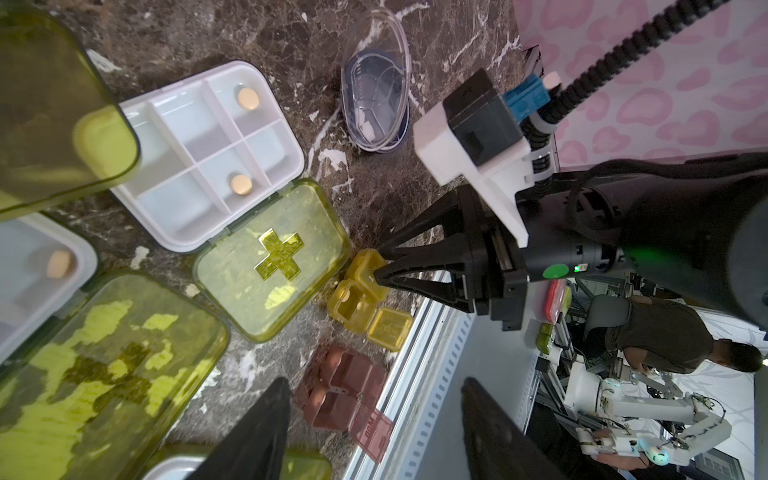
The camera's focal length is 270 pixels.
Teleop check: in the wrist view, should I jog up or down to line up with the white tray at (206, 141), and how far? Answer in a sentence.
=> In the tool frame, the up-or-down offset from the tool line to the white tray at (206, 141) is 6.8 cm up.
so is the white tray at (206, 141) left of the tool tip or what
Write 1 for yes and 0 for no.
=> 1
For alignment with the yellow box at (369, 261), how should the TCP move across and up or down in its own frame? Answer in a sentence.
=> To line the gripper up with the yellow box at (369, 261) in its own frame, it should move 0.5 cm left and 2.6 cm down.
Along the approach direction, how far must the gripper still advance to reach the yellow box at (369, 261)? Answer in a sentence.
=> The gripper's remaining advance to be level with the yellow box at (369, 261) is 12.6 cm.
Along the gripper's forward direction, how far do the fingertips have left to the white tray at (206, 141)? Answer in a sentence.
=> Counting only the direction the gripper points, the white tray at (206, 141) is ahead of the jaw tips by 8.5 cm.
